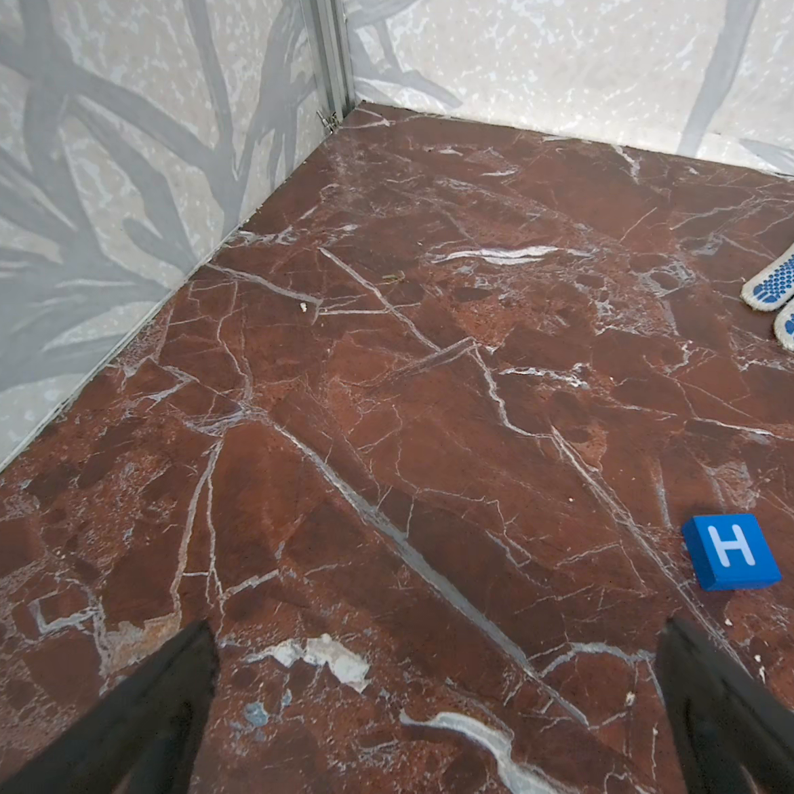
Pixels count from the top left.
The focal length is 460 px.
1. After a top-bottom mirror of this image, would the blue cube at pixel (731,554) sit in the left or right half?
right
2. Which way does the blue cube at pixel (731,554) travel if it's shoved inward, toward the photo's middle, right or left?
left
